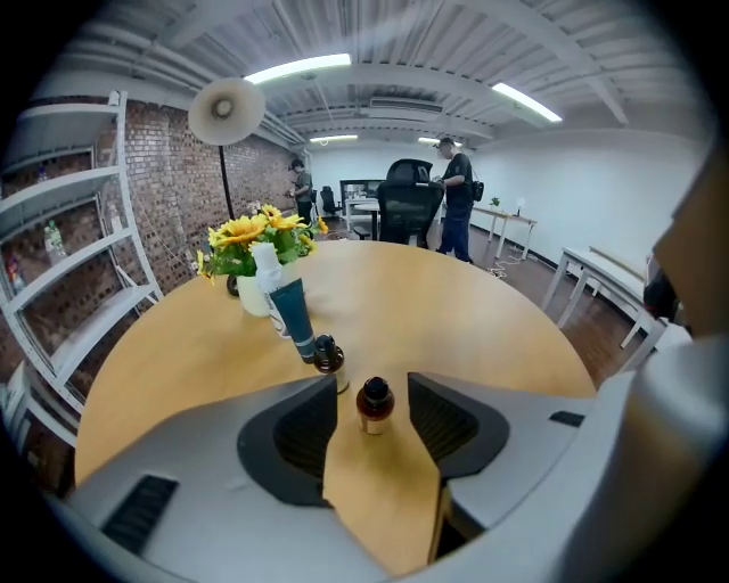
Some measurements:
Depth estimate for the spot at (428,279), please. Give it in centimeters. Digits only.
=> 40.1
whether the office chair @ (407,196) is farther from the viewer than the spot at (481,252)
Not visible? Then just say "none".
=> no
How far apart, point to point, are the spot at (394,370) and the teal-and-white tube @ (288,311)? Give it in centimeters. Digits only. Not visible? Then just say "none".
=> 14.5
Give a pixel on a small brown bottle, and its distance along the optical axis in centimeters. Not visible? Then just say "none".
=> (328,355), 14.8 centimeters
